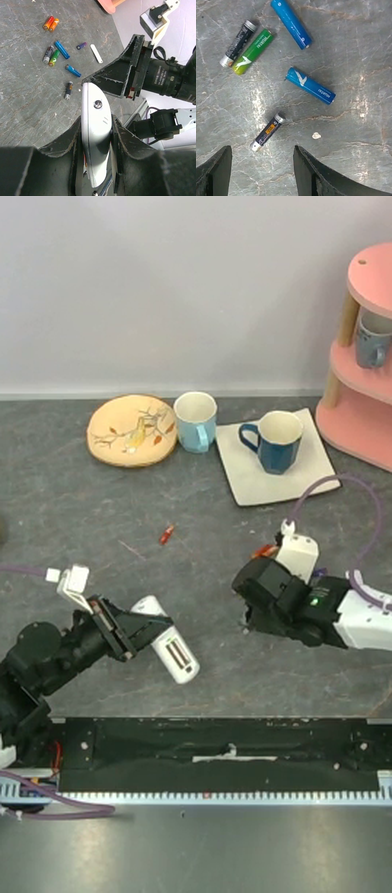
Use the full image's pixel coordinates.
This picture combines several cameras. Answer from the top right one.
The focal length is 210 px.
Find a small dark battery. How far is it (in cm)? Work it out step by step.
Location: (267, 132)
Edges: (252, 149), (283, 114)
Span in the image = sqrt((283 - 252)^2 + (149 - 114)^2) = 47 px
Actual span: about 4.3 cm
Distance from the camera = focal length * actual span / span in the image = 210 * 4.3 / 47 = 19.2 cm
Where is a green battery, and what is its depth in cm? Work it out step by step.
Location: (252, 51)
Edges: (235, 73), (270, 31)
Span in the image = sqrt((270 - 235)^2 + (73 - 31)^2) = 55 px
Actual span: about 4.3 cm
Distance from the camera = focal length * actual span / span in the image = 210 * 4.3 / 55 = 16.4 cm
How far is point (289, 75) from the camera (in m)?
0.166
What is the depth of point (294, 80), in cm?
16.6
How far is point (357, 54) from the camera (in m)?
0.158
